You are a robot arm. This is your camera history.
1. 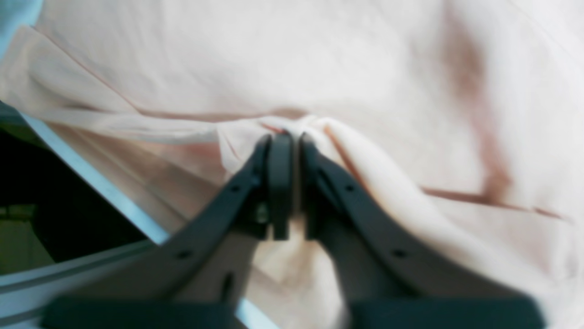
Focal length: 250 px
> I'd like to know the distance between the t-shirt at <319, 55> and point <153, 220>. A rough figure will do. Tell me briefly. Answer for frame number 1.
They're about 8 inches apart.
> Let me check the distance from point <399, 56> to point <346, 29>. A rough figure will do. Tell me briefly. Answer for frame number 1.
Around 2 inches.
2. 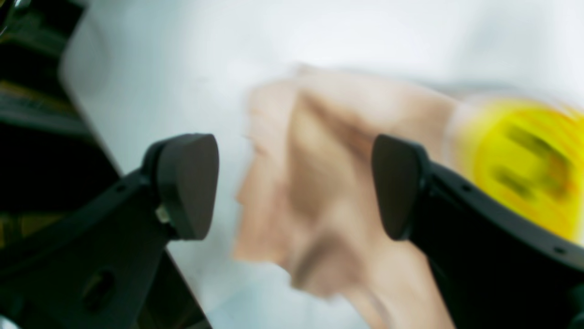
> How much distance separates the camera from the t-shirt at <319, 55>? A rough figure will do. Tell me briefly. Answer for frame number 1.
The t-shirt at <319, 55> sits about 8 inches away.
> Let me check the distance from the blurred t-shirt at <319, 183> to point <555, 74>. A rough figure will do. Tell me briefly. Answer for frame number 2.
Somewhere around 8 inches.
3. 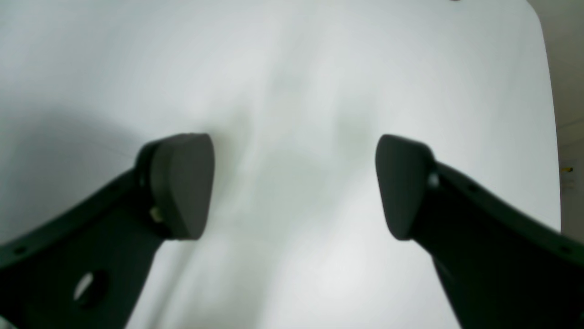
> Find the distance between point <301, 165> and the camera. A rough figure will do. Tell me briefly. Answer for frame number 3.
11 inches or so.
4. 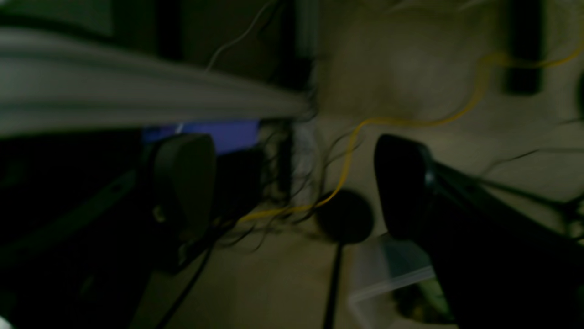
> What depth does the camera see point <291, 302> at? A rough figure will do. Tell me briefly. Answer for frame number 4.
Maybe 39 inches.
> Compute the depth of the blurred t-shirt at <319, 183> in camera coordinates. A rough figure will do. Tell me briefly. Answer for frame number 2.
The depth is 9 inches.
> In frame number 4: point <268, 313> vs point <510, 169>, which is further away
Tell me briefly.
Point <268, 313> is further.
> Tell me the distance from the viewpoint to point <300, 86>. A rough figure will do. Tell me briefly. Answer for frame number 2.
Its depth is about 10 inches.
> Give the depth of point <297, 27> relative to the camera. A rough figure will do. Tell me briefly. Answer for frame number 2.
The camera is 11 inches from point <297, 27>.
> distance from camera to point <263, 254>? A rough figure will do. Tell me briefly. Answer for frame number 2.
About 10 inches.
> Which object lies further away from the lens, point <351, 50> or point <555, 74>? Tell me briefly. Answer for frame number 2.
That would be point <351, 50>.
